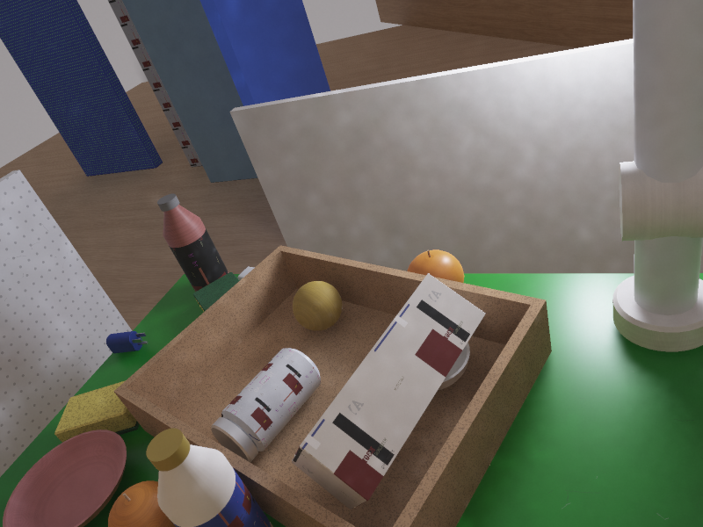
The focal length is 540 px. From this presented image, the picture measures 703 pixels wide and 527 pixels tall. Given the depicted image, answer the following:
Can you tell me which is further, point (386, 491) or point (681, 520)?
point (386, 491)

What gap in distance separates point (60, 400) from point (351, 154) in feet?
2.430

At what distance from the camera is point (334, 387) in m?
0.637

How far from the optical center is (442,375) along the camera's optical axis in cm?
49.0

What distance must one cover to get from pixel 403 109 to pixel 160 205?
1.501ft

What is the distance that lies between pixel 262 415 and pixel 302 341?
0.553 ft

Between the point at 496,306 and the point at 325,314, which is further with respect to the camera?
the point at 325,314

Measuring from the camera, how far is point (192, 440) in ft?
1.752

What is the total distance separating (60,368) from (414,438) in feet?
2.612

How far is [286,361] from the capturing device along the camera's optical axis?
1.987 feet

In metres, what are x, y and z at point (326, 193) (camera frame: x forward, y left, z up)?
(1.155, 0.054, 0.150)

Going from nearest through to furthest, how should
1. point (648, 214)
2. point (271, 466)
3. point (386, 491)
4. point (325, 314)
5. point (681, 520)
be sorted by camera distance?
point (681, 520) → point (648, 214) → point (386, 491) → point (271, 466) → point (325, 314)

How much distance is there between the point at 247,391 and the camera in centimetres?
58.4

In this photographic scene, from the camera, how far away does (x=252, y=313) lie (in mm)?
765

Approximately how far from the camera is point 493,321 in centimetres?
60.2

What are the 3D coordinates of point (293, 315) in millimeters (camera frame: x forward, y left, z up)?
(773, 84, -75)

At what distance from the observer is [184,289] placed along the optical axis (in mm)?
927
